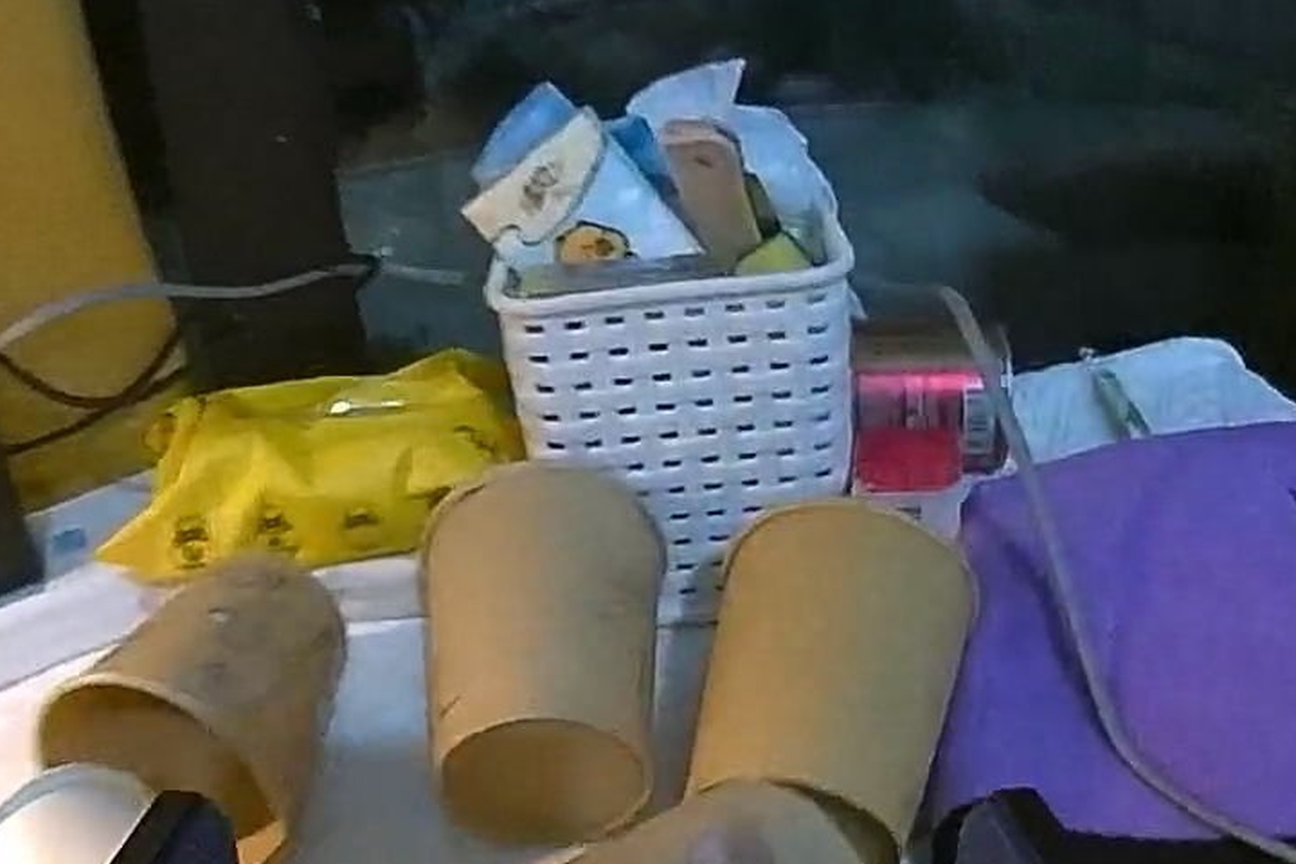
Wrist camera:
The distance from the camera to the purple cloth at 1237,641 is 0.260 meters.
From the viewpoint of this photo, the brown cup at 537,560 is 0.286 meters away.
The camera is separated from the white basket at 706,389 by 0.305 meters.
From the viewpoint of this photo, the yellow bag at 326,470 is 0.343 meters away.
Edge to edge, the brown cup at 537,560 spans 0.057 meters.
